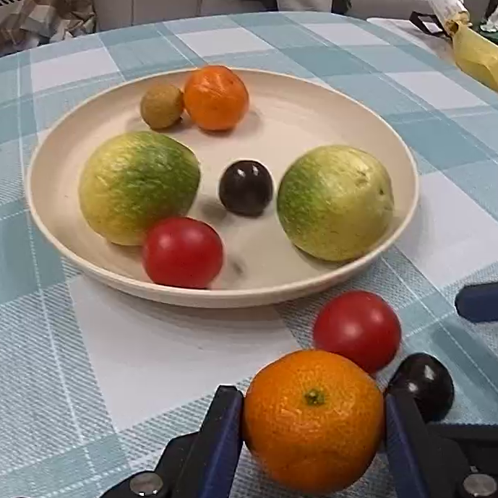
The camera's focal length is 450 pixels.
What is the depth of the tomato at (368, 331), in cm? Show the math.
True size ≈ 3.0 cm
Edges: (322, 309), (398, 346)
Apparent size = √((398 - 322)² + (346 - 309)²) = 85 px
Depth = focal length × true size / apparent size = 450 × 3.0 / 85 = 15.9 cm
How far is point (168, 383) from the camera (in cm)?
15.2
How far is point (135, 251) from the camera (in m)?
0.185
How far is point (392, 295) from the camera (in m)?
0.197
